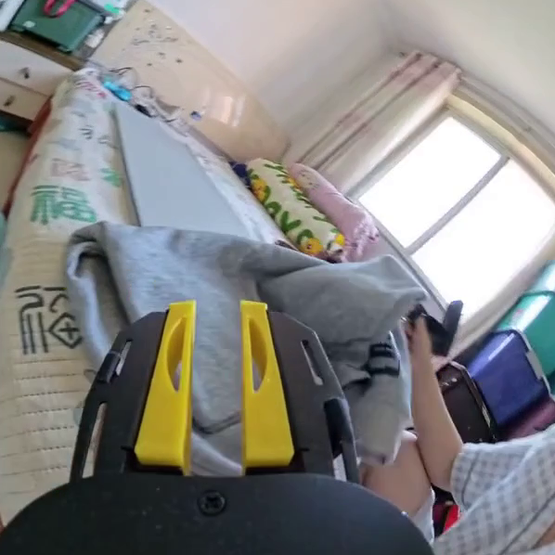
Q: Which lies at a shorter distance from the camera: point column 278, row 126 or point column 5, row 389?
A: Point column 5, row 389
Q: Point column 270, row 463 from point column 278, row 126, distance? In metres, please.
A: 2.94 metres
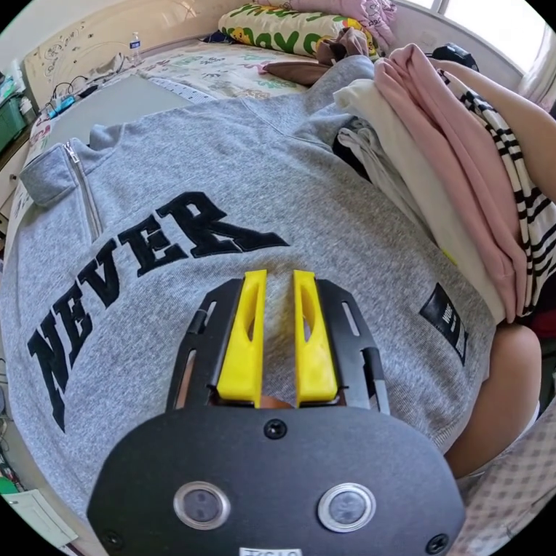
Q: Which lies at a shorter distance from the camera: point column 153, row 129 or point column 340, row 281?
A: Point column 340, row 281
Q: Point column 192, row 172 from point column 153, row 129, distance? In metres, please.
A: 0.19 metres
